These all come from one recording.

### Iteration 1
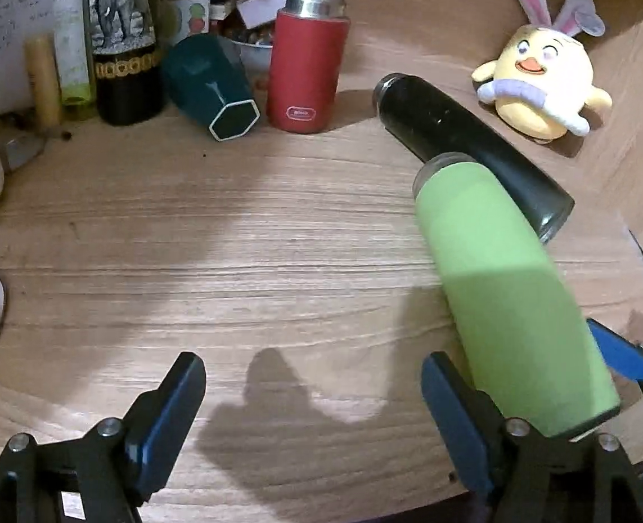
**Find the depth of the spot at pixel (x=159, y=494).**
4.1 inches


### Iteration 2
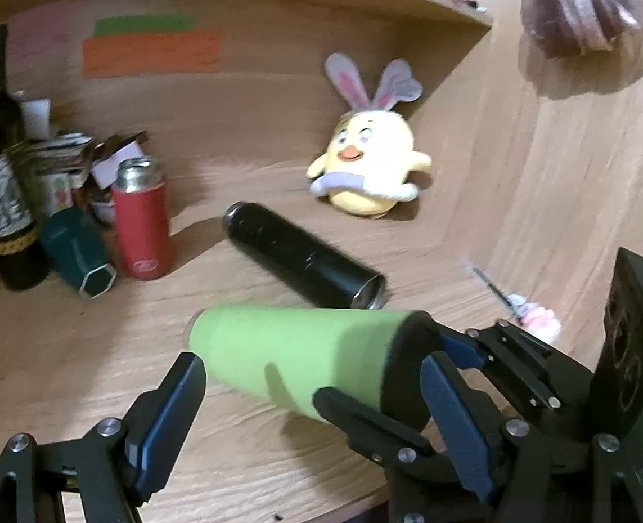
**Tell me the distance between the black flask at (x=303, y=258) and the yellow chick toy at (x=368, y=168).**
8.9 inches

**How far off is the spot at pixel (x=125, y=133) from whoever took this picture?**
17.1 inches

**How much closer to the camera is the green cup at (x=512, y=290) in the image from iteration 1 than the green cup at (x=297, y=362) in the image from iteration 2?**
1.1 inches

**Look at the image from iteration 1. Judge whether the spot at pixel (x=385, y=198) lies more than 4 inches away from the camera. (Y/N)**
Y

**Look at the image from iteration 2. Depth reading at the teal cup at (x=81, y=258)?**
11.2 inches

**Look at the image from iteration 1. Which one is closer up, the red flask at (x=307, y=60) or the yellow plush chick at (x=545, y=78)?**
the red flask

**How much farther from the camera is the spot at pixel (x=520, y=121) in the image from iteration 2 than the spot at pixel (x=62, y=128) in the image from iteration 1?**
4.8 inches

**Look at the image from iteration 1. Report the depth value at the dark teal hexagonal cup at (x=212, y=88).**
9.2 inches

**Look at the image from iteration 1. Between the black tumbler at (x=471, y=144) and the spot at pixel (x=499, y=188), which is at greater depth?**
the black tumbler at (x=471, y=144)

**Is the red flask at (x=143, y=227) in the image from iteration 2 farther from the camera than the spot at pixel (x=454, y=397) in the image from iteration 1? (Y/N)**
Y

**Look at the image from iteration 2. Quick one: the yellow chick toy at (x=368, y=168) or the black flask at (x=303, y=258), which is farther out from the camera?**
the yellow chick toy

